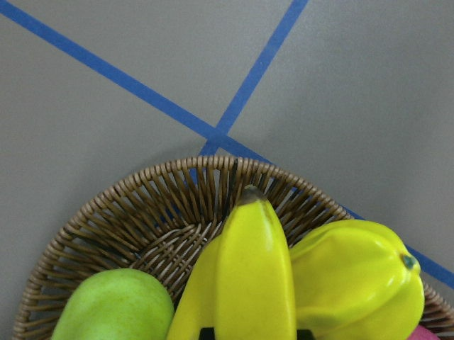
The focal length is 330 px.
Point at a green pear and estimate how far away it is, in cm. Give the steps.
Position in the image: (122, 304)
Edge pixels: (67, 304), (172, 304)
Span in pixels = 172 − 67 = 105 px
Actual span ≈ 5.7 cm
Distance from the camera = focal length × actual span / span in pixels = 330 × 5.7 / 105 = 17.9 cm
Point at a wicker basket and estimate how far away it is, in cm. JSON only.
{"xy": [152, 222], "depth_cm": 22.0}
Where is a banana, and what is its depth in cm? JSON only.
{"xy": [238, 293], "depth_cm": 12.7}
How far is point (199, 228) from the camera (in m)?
0.228
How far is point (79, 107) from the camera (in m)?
0.239
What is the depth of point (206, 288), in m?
0.157
